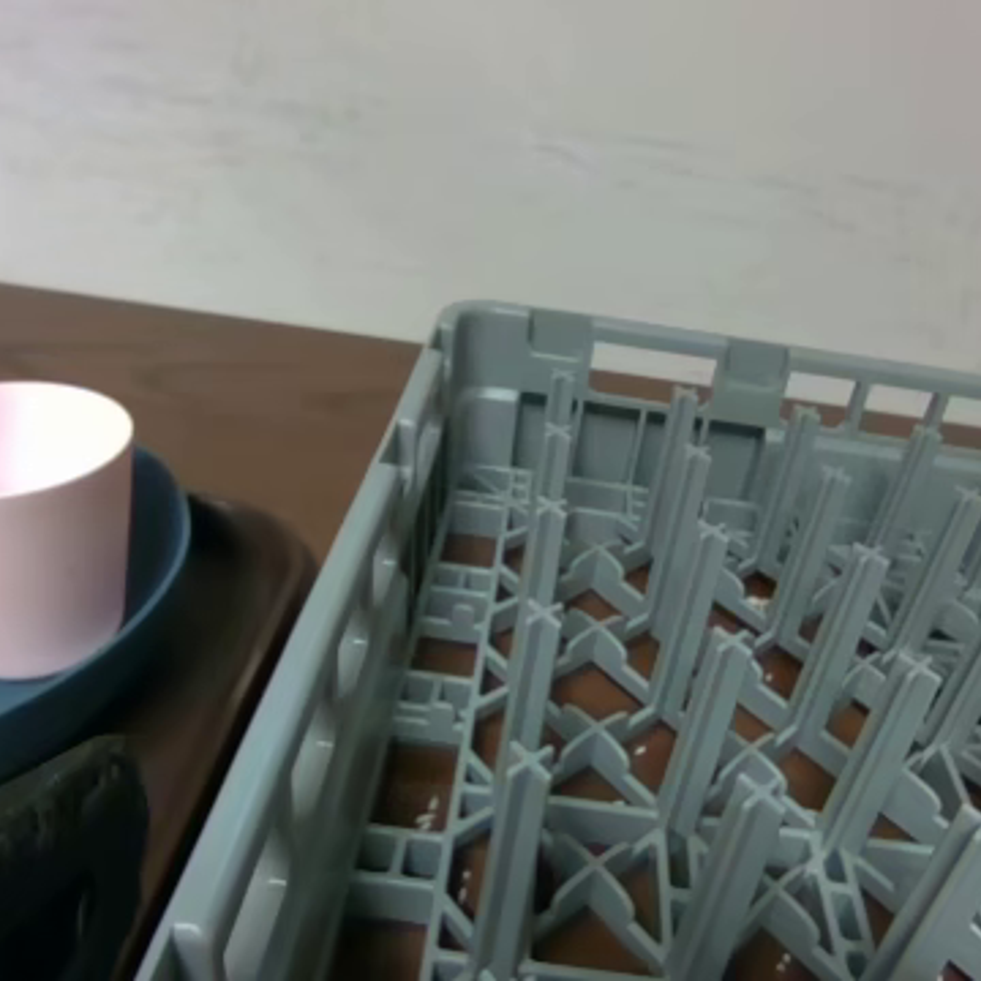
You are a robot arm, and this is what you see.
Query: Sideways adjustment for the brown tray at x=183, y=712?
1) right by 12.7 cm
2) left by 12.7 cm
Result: 2) left by 12.7 cm
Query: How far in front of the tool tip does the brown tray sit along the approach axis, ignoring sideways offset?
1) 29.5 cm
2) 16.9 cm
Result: 2) 16.9 cm
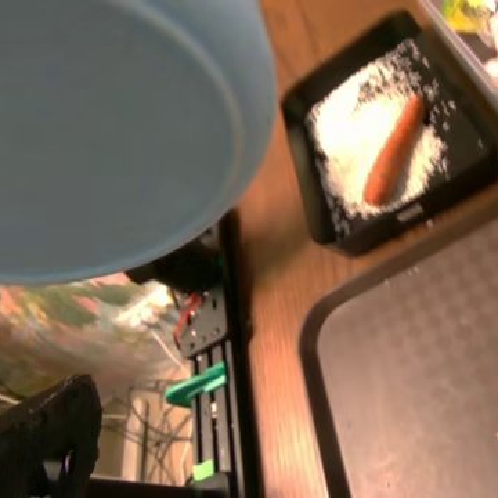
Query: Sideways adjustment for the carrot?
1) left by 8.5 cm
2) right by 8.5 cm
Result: 2) right by 8.5 cm
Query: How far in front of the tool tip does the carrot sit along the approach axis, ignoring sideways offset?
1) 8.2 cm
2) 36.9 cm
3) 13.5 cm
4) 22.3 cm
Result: 2) 36.9 cm
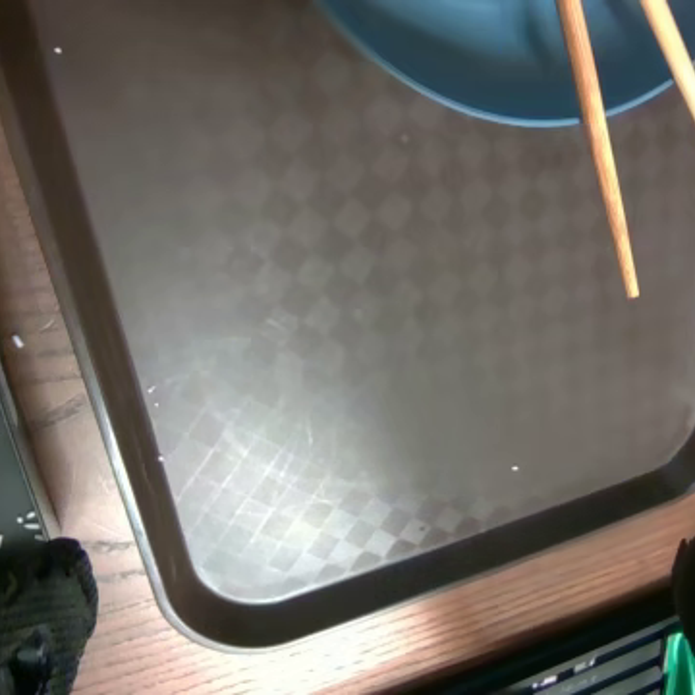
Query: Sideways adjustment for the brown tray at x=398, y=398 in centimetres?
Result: right by 0.9 cm
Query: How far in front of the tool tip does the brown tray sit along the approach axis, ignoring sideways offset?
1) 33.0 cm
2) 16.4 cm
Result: 2) 16.4 cm
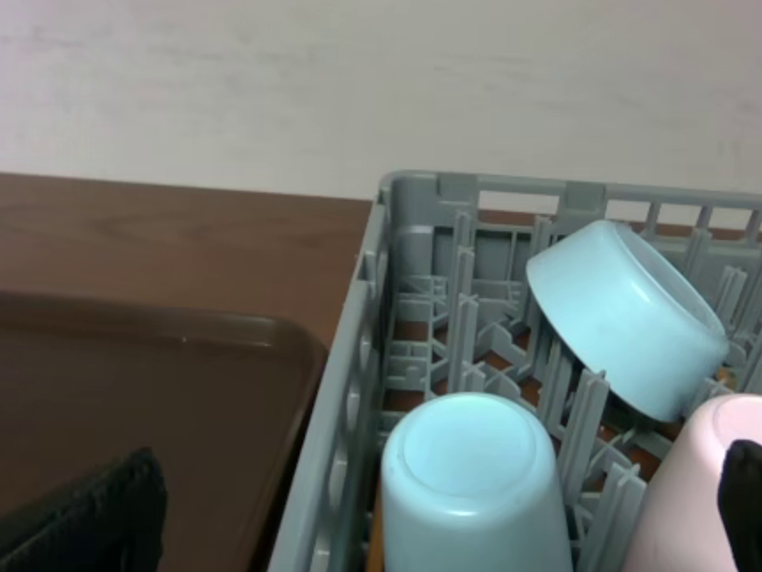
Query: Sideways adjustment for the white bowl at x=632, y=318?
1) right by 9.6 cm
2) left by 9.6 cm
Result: 1) right by 9.6 cm
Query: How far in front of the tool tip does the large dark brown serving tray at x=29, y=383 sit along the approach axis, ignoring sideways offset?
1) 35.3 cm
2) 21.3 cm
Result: 2) 21.3 cm
